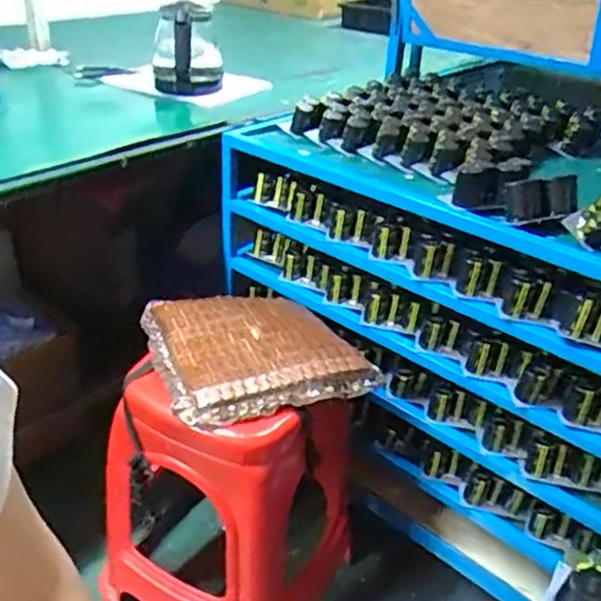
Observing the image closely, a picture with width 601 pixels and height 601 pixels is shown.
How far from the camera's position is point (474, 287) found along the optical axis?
0.964m

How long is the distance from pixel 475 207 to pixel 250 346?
0.395 m

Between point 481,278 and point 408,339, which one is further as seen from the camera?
point 408,339

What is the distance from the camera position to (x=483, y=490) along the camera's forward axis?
1097mm

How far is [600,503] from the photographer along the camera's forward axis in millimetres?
961

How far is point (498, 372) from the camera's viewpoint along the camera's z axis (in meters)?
0.995

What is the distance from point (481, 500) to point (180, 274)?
1.535 meters

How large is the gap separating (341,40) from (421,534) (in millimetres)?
1577

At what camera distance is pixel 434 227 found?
1009mm

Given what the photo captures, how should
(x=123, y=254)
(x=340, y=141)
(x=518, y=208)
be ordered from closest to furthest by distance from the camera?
(x=518, y=208) → (x=340, y=141) → (x=123, y=254)

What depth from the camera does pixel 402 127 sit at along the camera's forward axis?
1128 millimetres

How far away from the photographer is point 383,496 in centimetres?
126.8

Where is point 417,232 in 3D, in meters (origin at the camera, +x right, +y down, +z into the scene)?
(0.181, -0.106, 1.026)

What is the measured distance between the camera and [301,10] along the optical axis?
258.4 cm

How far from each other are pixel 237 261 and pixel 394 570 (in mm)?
720

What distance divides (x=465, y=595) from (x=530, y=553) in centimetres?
35.4

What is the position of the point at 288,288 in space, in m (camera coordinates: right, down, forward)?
(-0.023, -0.022, 1.214)

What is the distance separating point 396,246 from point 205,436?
41.4cm

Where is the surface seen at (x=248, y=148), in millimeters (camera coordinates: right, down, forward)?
(-90, -265, 1150)

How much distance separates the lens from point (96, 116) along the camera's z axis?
4.836 ft

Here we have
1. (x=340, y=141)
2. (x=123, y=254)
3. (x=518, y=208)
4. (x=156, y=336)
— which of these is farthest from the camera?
(x=123, y=254)

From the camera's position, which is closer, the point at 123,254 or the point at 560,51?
the point at 560,51

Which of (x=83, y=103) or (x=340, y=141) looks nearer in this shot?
(x=340, y=141)
